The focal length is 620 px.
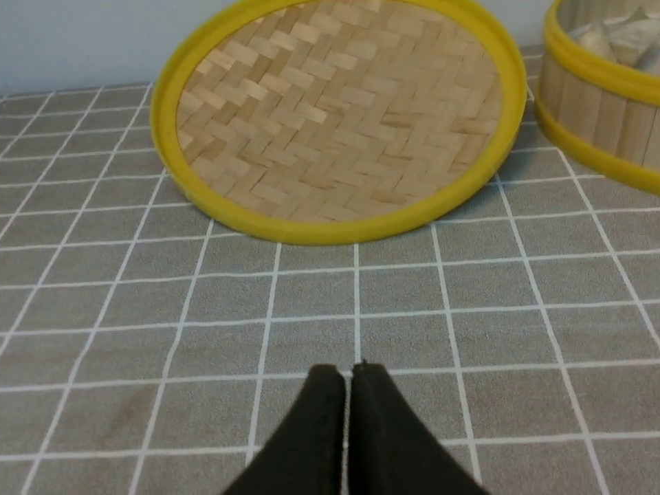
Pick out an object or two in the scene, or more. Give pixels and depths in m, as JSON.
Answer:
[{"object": "basket", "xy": [641, 130], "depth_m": 0.374}]

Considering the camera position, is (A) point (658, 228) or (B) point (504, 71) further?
(B) point (504, 71)

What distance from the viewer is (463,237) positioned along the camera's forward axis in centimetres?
37.2

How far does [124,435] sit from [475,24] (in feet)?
1.208

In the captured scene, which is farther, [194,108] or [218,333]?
[194,108]

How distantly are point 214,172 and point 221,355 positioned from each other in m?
0.153

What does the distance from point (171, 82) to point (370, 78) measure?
14.6cm

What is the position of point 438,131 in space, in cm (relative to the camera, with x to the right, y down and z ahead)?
(7.4, -7.9, 42.4)

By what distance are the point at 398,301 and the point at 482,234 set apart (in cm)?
7.7

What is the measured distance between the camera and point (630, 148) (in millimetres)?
386

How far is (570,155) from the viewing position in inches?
16.79

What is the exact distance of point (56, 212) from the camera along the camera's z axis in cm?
43.8

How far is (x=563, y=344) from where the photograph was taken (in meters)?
0.300

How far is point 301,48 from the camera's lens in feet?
1.579

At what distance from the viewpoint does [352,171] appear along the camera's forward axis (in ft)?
1.373

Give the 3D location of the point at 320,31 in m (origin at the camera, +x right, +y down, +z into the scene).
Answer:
(-0.007, -0.169, 0.487)

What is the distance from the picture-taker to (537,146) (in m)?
0.444
